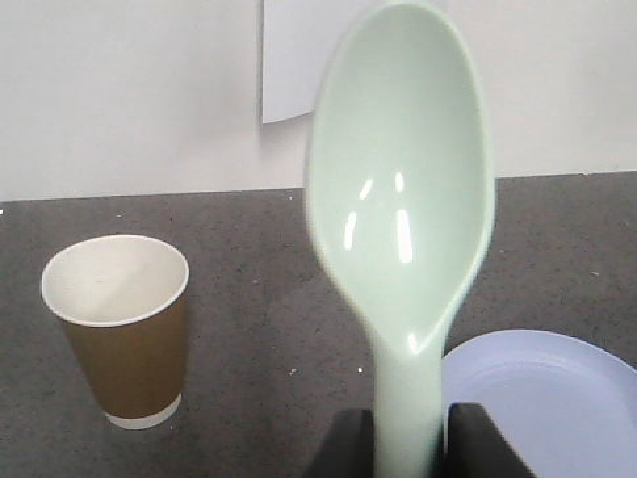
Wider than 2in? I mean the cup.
yep
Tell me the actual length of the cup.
Around 5.4in long.
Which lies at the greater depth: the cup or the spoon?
The more distant is the cup.
